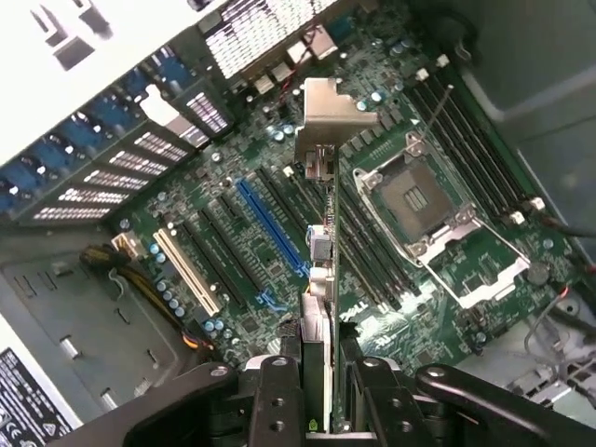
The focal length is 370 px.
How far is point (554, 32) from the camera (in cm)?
21.2
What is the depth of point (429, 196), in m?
0.317
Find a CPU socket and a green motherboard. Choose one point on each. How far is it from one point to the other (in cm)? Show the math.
CPU socket: at (421, 196), depth ~ 31.8 cm
Green motherboard: at (233, 186), depth ~ 32.0 cm
Offset across the image ~ 16.4 cm
Depth offset = 32.0 - 31.8 = 0.2 cm
Straight-line distance = sqrt(offset across the image**2 + depth offset**2) = sqrt(16.4**2 + 0.2**2) = 16.4 cm
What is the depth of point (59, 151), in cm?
20.1
